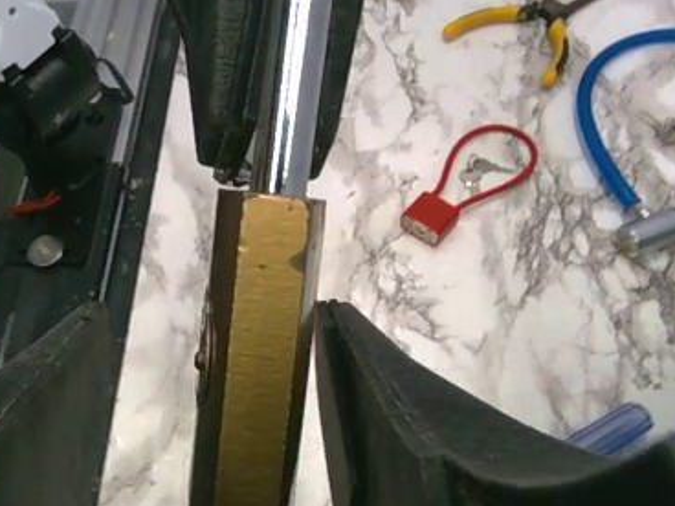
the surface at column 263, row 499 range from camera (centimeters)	10
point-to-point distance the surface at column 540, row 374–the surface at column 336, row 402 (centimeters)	41
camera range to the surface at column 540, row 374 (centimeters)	50
